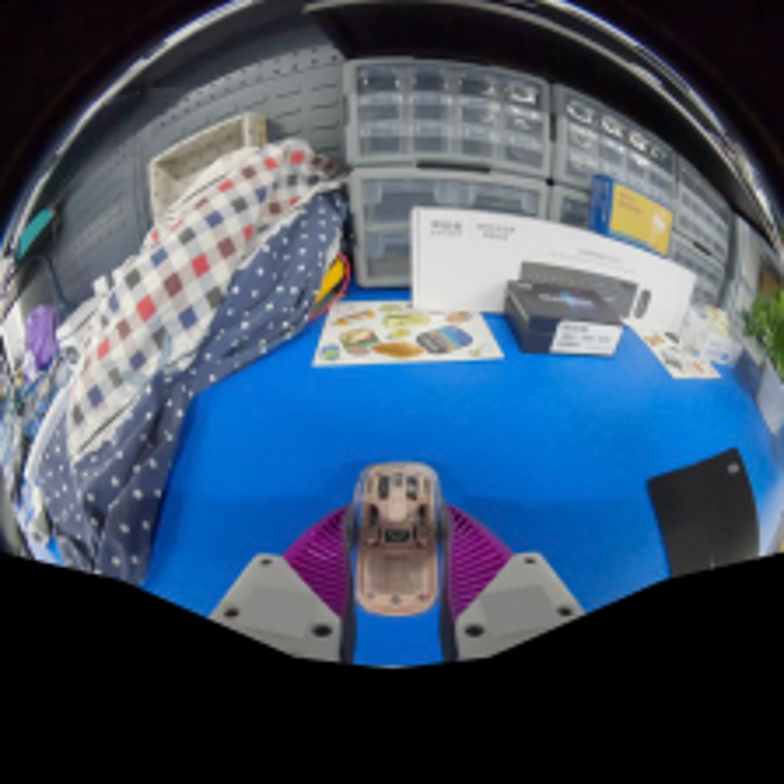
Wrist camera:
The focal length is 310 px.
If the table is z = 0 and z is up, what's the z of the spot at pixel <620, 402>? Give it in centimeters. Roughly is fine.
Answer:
0 centimeters
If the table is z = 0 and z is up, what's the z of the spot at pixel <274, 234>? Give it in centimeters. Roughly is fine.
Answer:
14 centimeters
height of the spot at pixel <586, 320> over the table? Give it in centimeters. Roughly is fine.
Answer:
5 centimeters
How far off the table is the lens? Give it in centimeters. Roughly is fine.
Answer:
20 centimeters
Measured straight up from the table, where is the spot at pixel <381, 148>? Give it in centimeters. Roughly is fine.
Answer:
23 centimeters
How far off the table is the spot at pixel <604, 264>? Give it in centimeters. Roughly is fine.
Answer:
10 centimeters
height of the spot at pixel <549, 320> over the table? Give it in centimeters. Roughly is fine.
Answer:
5 centimeters
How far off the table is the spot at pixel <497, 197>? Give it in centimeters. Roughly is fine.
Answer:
16 centimeters
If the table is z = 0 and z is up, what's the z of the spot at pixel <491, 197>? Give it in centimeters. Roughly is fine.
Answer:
16 centimeters
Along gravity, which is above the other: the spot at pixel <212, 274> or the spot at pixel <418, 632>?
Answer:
The spot at pixel <212, 274>
